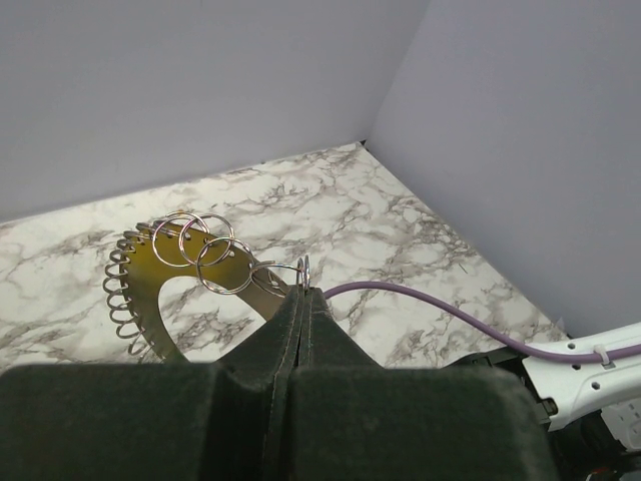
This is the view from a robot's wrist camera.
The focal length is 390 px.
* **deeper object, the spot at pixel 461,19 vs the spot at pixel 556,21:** The spot at pixel 461,19
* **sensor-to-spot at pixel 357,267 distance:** 76.6 cm
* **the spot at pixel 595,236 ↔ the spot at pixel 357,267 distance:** 47.8 cm
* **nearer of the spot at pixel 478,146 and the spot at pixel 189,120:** The spot at pixel 189,120
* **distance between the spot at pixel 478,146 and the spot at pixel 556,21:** 26.8 cm
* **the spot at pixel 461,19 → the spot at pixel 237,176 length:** 57.9 cm
